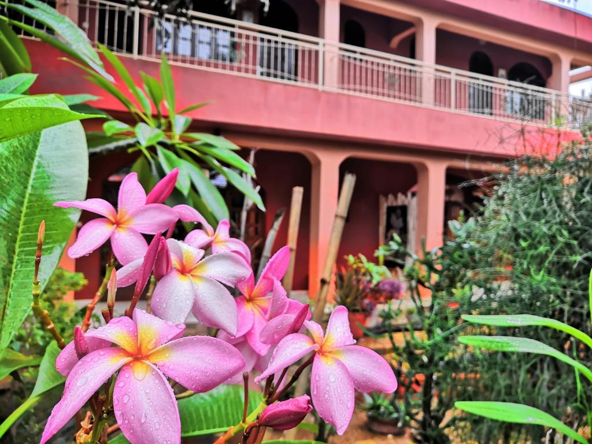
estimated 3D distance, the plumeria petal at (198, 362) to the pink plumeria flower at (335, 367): 6.9 centimeters.
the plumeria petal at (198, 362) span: 4.4 centimeters.
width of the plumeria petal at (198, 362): 2.6 centimeters.
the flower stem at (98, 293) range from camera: 33.2 centimeters.
